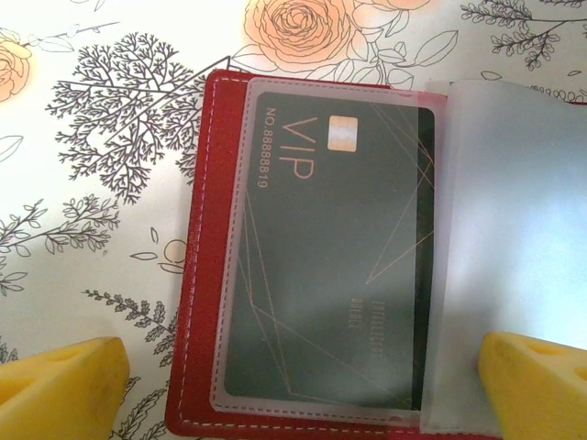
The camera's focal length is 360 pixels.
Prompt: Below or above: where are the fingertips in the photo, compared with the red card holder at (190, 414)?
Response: above

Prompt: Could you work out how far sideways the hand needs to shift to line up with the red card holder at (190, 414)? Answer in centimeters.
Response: left by 2.9 cm

